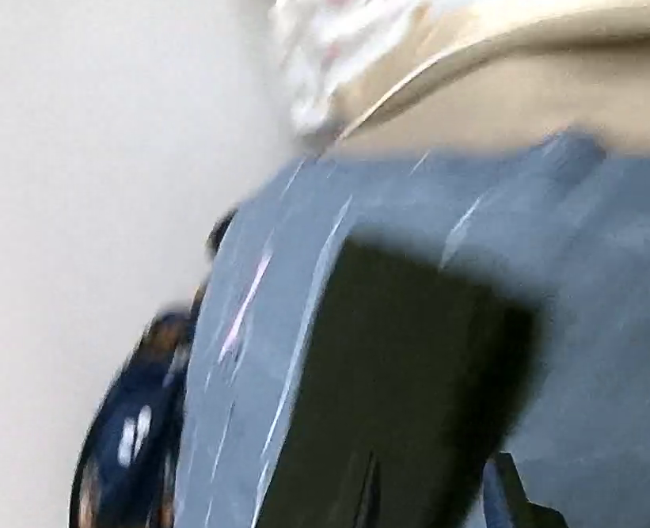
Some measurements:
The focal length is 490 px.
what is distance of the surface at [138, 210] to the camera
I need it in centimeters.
about 74 centimetres

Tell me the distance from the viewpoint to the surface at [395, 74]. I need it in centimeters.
about 46 centimetres

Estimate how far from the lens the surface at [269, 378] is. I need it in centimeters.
about 35 centimetres

